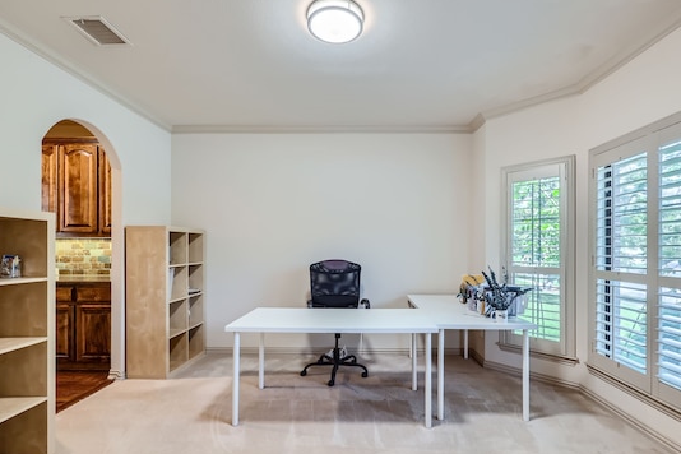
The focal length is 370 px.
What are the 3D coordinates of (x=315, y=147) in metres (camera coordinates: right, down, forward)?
(-0.29, -0.94, 4.50)

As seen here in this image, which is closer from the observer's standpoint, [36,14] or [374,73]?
[36,14]

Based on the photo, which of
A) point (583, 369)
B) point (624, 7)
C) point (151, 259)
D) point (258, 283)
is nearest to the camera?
point (624, 7)

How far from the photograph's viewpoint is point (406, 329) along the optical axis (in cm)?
252

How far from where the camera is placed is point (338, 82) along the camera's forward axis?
3.28 meters

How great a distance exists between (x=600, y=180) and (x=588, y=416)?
184 cm

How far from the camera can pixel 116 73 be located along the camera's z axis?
3.20 m

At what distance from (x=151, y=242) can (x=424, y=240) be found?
291 cm

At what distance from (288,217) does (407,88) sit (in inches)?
78.3

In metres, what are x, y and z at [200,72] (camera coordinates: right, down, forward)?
(-1.14, -1.26, 3.15)

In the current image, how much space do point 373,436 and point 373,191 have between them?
107 inches

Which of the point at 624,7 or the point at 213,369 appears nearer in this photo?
the point at 624,7

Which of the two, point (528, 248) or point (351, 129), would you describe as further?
point (351, 129)

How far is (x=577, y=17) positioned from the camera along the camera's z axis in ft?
7.55

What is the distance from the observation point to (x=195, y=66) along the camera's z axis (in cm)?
306

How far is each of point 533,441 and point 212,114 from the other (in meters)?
4.15

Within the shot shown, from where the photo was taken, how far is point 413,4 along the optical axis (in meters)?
2.22

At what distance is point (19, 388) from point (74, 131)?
3197 millimetres

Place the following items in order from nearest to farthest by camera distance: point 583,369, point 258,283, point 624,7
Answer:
point 624,7, point 583,369, point 258,283

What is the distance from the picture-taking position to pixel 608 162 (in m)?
2.84

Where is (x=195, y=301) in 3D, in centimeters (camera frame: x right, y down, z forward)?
(-168, 88, 436)

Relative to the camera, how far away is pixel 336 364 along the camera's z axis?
137 inches

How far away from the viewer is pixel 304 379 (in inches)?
139
